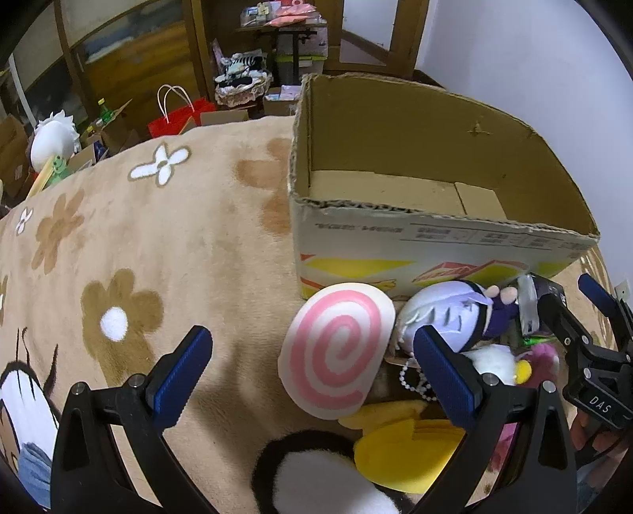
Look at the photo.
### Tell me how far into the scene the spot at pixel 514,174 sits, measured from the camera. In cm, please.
19.5 centimetres.

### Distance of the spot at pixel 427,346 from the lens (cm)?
9.2 centimetres.

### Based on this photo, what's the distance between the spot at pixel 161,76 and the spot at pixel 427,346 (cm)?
140.5 centimetres.

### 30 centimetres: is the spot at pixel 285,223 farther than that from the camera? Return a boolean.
False

